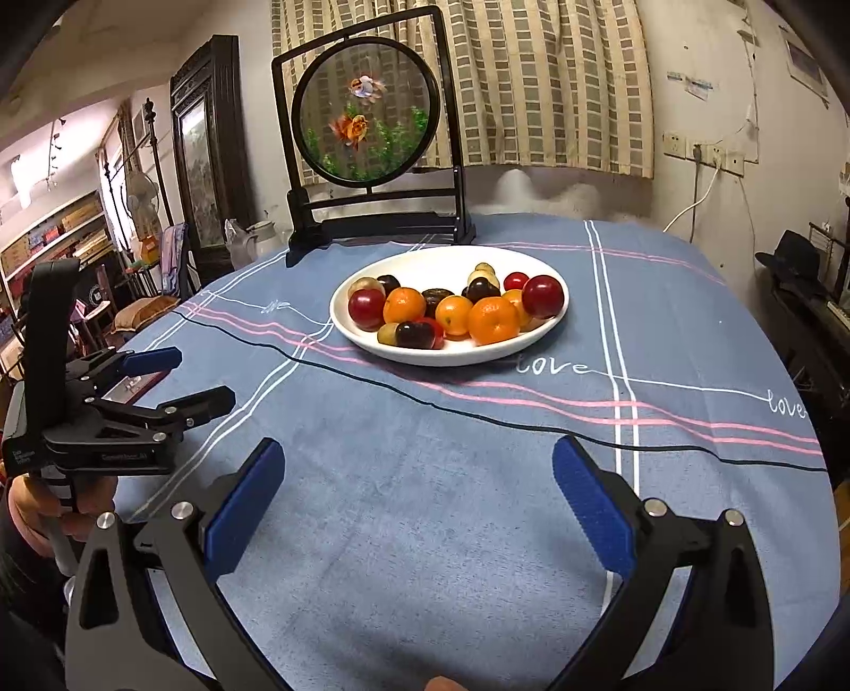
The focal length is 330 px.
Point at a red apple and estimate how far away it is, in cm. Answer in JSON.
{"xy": [541, 293], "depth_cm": 26.1}
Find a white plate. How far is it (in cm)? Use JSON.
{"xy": [441, 267], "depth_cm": 43.2}
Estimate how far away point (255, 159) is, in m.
1.360
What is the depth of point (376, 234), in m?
0.588
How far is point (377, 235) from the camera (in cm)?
58.8
